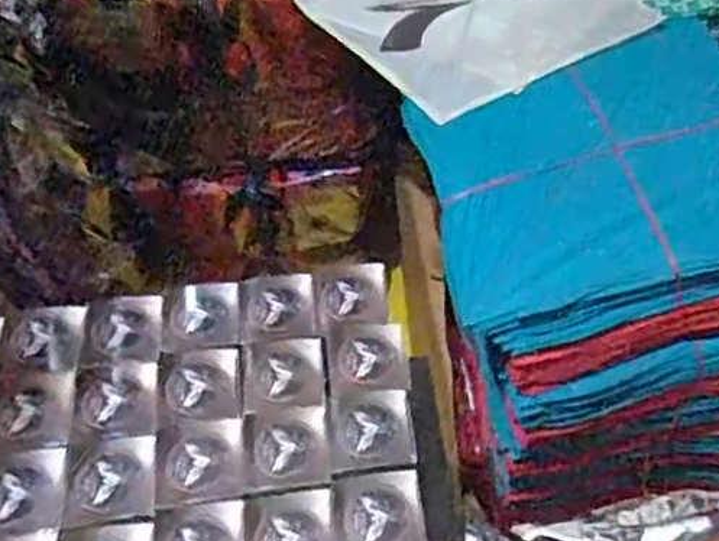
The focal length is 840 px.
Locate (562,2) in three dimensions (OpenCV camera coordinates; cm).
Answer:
(24.6, -32.6, 100.0)

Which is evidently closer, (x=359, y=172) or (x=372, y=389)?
(x=372, y=389)

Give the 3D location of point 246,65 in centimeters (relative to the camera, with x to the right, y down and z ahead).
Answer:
(-16.7, -30.4, 125.5)

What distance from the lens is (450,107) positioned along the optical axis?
92.7 cm

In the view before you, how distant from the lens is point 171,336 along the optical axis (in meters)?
0.658

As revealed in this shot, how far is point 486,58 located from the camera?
96.2 cm

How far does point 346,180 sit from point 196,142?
25.4 cm

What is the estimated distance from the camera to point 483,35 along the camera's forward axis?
97.7 cm

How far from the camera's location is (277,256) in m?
1.558

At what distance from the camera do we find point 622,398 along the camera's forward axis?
82.4 centimetres

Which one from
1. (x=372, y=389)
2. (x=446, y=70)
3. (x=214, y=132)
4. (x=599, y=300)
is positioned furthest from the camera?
(x=214, y=132)

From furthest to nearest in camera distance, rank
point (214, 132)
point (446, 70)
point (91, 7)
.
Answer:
point (214, 132), point (91, 7), point (446, 70)

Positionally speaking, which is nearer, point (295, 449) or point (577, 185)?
point (295, 449)

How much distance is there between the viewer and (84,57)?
1.277 metres

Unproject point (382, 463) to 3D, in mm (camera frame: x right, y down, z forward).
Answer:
(16, 133, 587)

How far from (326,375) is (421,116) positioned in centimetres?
42.1

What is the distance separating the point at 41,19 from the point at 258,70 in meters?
0.309

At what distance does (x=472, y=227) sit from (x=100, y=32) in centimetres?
70.3

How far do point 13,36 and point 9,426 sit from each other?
81.1 centimetres

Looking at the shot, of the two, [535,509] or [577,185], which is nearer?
[577,185]

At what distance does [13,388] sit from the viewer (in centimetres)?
64.0

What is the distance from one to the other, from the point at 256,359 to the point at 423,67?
46.0 centimetres

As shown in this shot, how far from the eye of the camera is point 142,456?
1.976 ft
